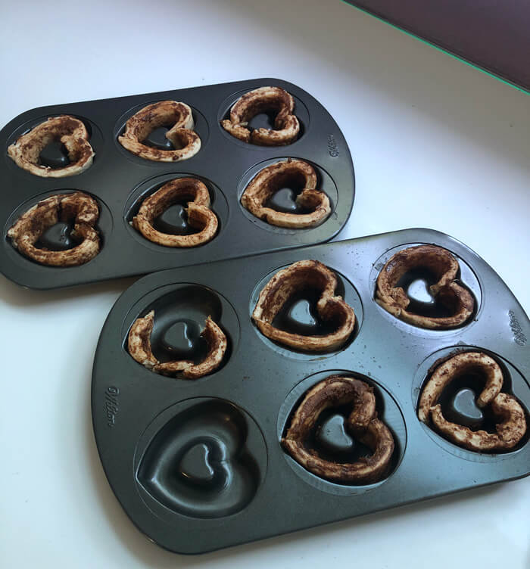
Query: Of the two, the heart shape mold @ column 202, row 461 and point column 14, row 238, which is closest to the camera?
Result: heart shape mold @ column 202, row 461
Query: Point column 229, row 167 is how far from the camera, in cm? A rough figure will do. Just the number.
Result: 76
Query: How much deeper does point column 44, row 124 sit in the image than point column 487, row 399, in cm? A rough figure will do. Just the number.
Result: 17
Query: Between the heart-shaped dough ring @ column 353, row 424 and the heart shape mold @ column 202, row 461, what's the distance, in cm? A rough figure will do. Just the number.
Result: 11
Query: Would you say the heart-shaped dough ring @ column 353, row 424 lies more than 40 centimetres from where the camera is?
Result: yep
